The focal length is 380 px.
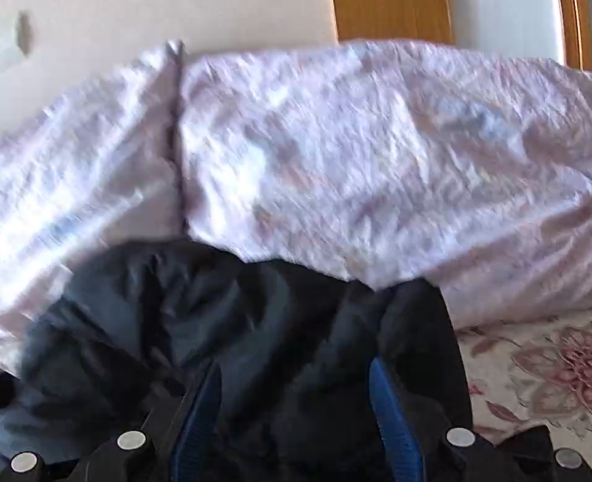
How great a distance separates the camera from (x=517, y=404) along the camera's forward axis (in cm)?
26.9

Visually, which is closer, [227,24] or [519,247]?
[519,247]

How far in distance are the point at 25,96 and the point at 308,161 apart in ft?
1.756

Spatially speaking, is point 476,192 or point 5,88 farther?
point 5,88

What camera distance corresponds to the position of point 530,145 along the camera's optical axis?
0.364 metres

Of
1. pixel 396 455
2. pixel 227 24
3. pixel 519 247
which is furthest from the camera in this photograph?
pixel 227 24

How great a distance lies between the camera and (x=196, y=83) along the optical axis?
1.398 feet

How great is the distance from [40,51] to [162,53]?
269 mm

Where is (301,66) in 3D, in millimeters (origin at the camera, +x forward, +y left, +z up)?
(401, -6, 200)

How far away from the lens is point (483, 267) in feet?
1.151

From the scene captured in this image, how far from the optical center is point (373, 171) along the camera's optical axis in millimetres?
359

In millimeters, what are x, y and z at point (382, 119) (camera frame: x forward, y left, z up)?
(364, -87, 125)

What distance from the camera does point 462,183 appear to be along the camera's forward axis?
34.9 cm

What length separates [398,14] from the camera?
17.03 inches

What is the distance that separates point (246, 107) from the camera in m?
0.406

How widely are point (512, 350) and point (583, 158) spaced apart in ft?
0.908

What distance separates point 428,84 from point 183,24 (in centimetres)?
34.8

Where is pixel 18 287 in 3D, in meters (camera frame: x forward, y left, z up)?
(0.408, 0.375, -0.054)

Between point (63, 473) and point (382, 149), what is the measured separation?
35.9cm

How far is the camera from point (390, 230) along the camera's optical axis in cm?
37.0

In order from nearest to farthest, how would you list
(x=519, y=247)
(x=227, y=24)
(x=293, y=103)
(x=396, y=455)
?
(x=396, y=455)
(x=519, y=247)
(x=293, y=103)
(x=227, y=24)

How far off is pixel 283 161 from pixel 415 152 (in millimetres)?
132

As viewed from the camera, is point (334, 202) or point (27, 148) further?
point (27, 148)
